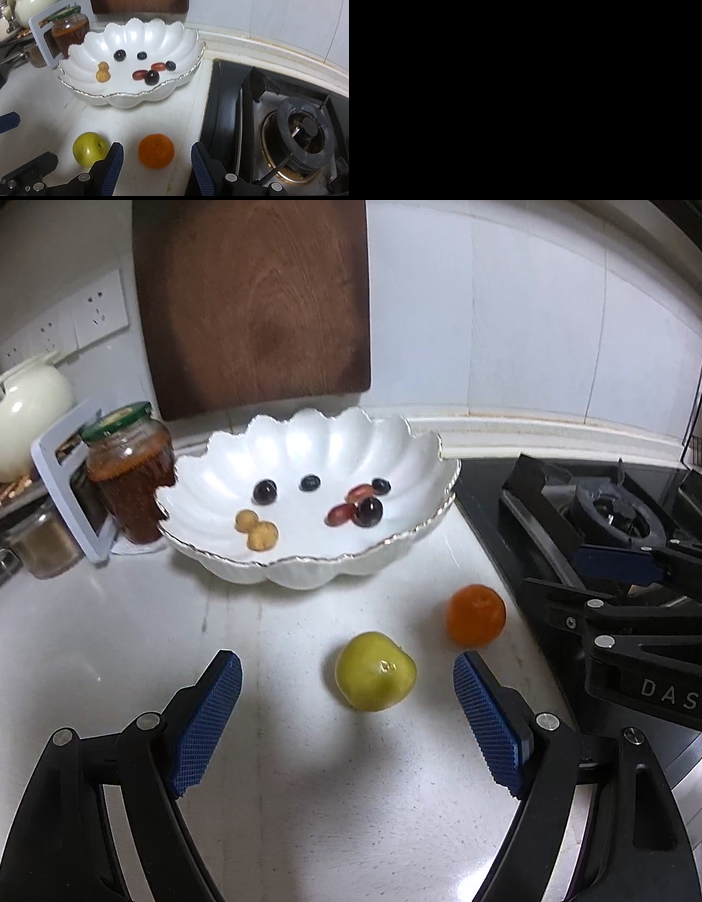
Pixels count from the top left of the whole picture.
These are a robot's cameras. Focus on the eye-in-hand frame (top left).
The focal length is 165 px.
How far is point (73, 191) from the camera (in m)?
0.064
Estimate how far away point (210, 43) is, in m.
0.376
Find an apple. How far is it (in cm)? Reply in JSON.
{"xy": [89, 148], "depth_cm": 18.0}
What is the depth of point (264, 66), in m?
0.325
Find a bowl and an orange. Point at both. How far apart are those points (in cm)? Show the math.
Bowl: pixel (181, 35), depth: about 34.6 cm
Orange: pixel (156, 150), depth: about 18.3 cm
Offset in the image plane: about 21.2 cm
Depth offset = 34.6 - 18.3 = 16.3 cm
Distance = sqrt(offset in the image plane^2 + depth offset^2) = sqrt(21.2^2 + 16.3^2) = 26.7 cm
